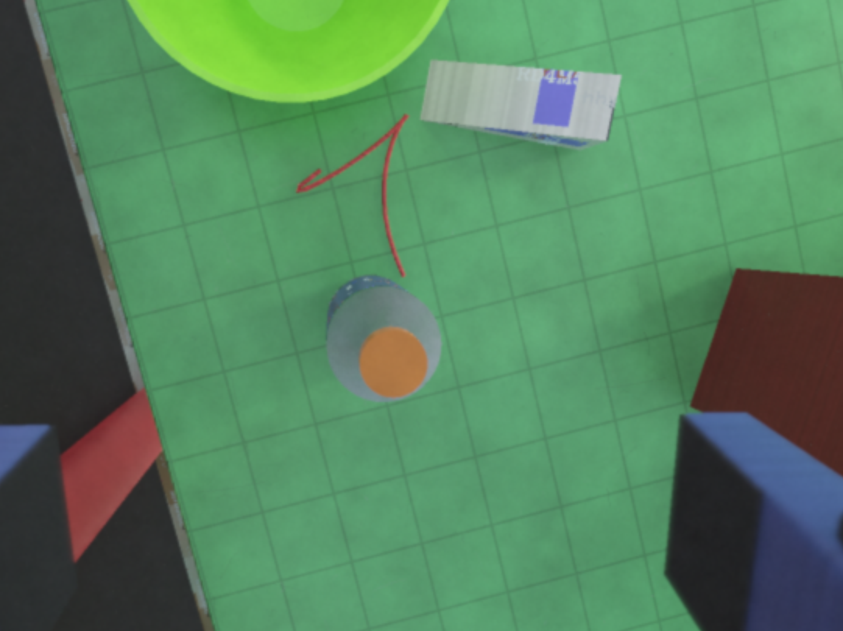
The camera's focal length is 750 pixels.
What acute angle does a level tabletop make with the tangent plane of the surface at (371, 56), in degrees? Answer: 62
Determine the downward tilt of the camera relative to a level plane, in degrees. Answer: 81
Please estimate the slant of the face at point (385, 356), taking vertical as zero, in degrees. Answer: 90
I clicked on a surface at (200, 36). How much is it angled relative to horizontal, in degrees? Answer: 59
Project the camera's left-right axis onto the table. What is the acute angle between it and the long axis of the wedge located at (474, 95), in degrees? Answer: 10
